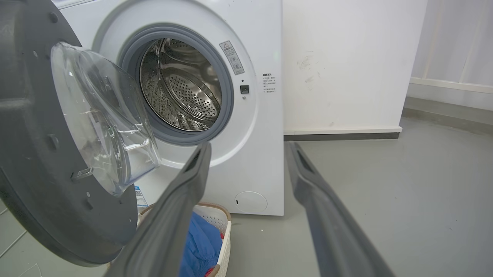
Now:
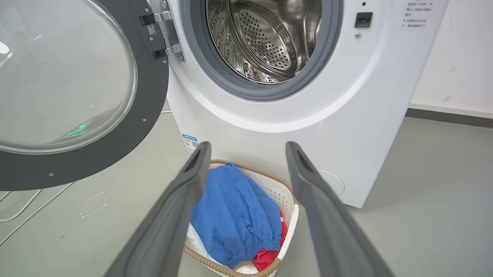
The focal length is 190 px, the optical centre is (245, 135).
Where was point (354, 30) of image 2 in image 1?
[241, 95]
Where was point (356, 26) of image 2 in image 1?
[241, 92]
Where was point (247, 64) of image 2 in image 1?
[181, 116]
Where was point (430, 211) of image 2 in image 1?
hidden
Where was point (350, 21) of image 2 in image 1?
[238, 90]
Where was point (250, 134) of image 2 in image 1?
hidden
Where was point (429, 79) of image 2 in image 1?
[317, 112]
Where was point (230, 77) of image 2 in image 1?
[166, 130]
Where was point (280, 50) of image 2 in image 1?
[207, 102]
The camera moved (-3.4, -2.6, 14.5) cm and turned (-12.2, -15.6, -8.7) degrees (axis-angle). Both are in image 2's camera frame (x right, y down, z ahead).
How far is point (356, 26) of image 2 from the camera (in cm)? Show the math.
Same point in image 1: (241, 92)
Lens distortion: small
With the camera's turn undone = (241, 92) rotated by (12.2, 15.6, 8.7) degrees = (306, 48)
Shift in x = 306 − 356 = -50 px
Pixels from centre = 306 − 245 = 61 px
Depth = (focal length × move right − pixels from centre × move ahead) / shift = (190 × (-3.4) − 61 × 14.5) / (-50) = (-646 − 884.5) / (-50) = -1530.5 / (-50) = 30.6 cm
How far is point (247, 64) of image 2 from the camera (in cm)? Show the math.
Same point in image 1: (181, 116)
Lens distortion: small
With the camera's turn undone = (181, 116) rotated by (12.2, 15.6, 8.7) degrees = (240, 70)
Shift in x = 240 − 247 = -7 px, too small to triangulate
Depth by eye ≈ 81.3 cm
